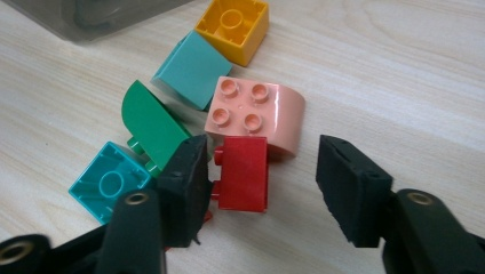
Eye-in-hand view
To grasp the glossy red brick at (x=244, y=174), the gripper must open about 0.018 m.
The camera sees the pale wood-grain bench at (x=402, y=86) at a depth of 0.138 m.
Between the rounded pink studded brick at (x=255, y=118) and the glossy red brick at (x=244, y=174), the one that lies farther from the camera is the rounded pink studded brick.
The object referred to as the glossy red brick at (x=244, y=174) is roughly 0.027 m long.
